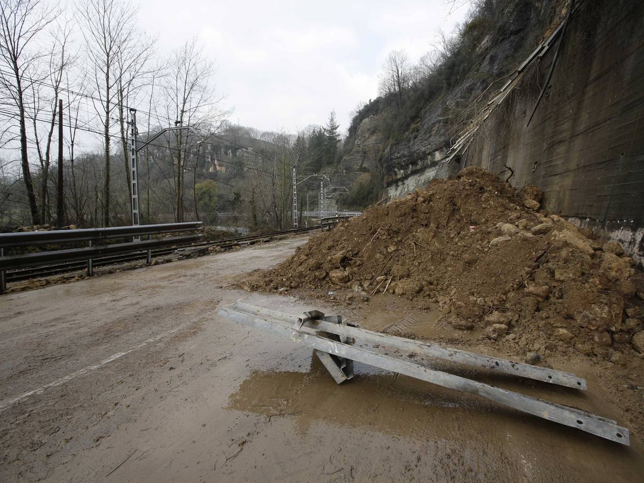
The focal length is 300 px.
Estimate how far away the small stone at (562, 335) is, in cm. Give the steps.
Edges: (554, 330), (572, 339)
Real span ≈ 21.2 cm
Apparent span = √((572 - 554)² + (339 - 330)²) = 20 px
Distance = focal length · real span / apparent span = 300 · 21.2 / 20 = 318.0 cm
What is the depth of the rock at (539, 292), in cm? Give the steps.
Edges: (524, 290), (550, 292)
Real span ≈ 31.9 cm
Apparent span = √((550 - 524)² + (292 - 290)²) = 26 px
Distance = focal length · real span / apparent span = 300 · 31.9 / 26 = 368.1 cm
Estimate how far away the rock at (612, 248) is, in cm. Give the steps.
Edges: (602, 245), (624, 252)
Real span ≈ 31.4 cm
Apparent span = √((624 - 602)² + (252 - 245)²) = 23 px
Distance = focal length · real span / apparent span = 300 · 31.4 / 23 = 409.6 cm
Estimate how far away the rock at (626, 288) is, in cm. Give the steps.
Edges: (616, 288), (636, 288)
Real span ≈ 22.6 cm
Apparent span = 636 - 616 = 20 px
Distance = focal length · real span / apparent span = 300 · 22.6 / 20 = 339.0 cm
